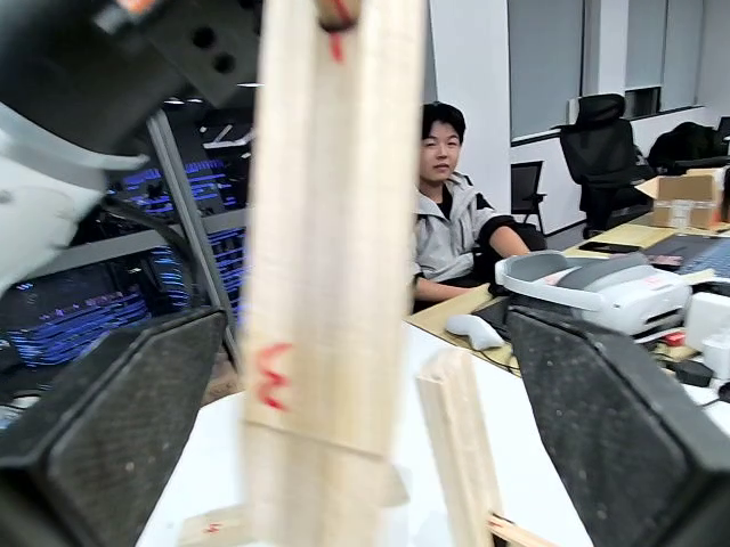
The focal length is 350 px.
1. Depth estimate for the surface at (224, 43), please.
3.7 inches
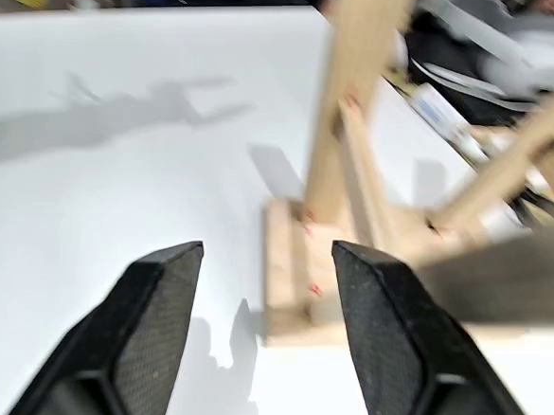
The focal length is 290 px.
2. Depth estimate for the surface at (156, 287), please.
2.5 inches
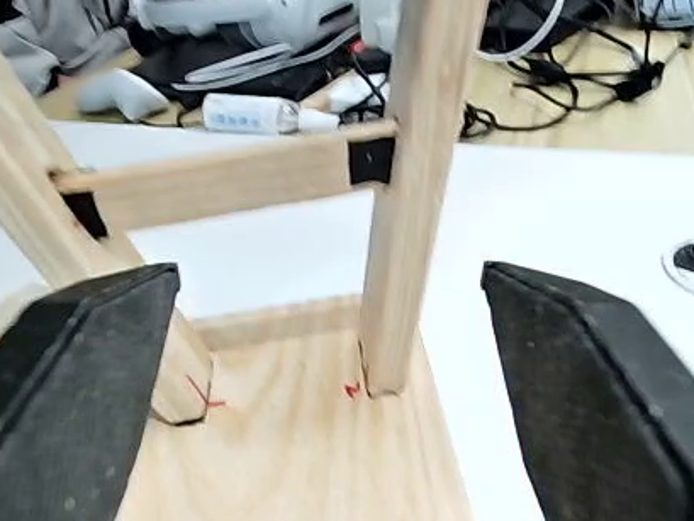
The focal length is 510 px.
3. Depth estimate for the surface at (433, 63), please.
6.3 inches
